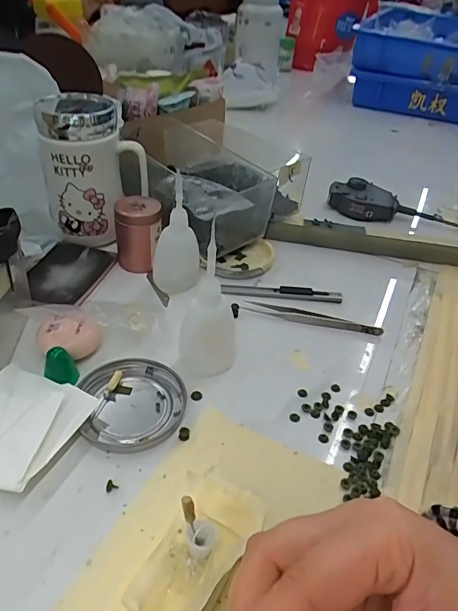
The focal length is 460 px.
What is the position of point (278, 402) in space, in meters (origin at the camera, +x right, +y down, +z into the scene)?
(0.037, 0.074, 0.354)

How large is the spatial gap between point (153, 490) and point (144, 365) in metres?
0.102

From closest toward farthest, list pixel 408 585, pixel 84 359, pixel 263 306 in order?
pixel 408 585, pixel 84 359, pixel 263 306

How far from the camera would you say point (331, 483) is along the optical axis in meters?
0.302

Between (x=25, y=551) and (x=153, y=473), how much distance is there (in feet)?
0.268

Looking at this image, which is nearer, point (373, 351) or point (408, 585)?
point (408, 585)

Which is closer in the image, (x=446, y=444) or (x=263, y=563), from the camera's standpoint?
(x=263, y=563)

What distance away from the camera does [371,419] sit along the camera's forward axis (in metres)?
0.345

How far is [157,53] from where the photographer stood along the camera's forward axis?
0.723 metres

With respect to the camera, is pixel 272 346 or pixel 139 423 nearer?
pixel 139 423

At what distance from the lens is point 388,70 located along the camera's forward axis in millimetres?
979

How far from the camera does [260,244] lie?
525mm

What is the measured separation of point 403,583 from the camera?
0.157 metres

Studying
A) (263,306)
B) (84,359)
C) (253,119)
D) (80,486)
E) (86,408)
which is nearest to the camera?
(80,486)

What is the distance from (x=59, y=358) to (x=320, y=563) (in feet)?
0.810

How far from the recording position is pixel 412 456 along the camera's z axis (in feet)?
1.054

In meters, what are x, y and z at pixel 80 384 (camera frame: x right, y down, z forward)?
(-0.110, 0.059, 0.346)

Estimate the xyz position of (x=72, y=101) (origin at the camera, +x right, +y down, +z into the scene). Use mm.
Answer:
(-153, -199, 454)

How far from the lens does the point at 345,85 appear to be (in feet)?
3.862

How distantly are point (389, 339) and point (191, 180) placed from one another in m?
0.282

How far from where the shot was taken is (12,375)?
348 mm

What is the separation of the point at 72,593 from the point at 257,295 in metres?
0.284

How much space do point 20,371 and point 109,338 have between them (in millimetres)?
70
